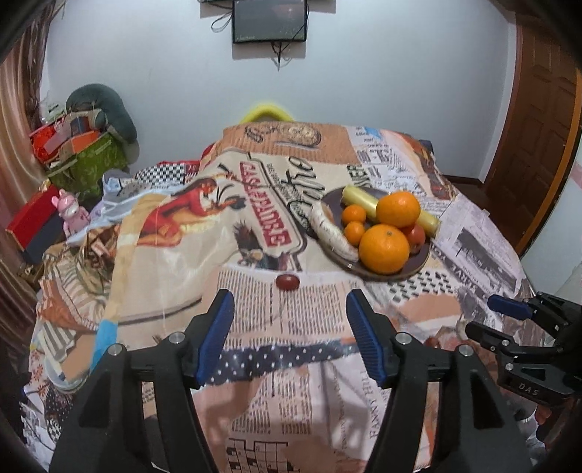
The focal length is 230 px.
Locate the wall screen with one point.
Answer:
[270,20]

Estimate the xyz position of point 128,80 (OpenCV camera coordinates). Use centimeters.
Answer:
(-100.7, -96.6, 87.3)

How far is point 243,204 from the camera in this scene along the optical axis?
361 mm

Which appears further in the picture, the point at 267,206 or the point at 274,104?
the point at 274,104

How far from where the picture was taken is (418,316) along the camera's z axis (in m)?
0.239

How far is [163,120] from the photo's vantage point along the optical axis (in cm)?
112.8

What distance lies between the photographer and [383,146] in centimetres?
58.3

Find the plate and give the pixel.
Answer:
(419, 261)

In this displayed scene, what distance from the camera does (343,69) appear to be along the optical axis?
1.059m

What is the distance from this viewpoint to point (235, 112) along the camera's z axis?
1196 millimetres

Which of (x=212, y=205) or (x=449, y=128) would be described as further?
(x=449, y=128)

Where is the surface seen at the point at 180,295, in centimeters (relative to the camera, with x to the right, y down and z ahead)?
(-14.4, 7.7, 26.4)

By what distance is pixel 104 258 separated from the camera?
0.354 metres

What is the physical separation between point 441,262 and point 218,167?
17.30 inches

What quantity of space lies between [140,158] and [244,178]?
4.384 ft

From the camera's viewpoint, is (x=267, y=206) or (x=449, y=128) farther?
(x=449, y=128)

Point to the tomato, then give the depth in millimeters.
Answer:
[416, 235], 289 millimeters

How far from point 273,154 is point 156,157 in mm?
1220

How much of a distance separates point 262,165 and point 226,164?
8.8 centimetres

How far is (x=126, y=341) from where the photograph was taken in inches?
8.30
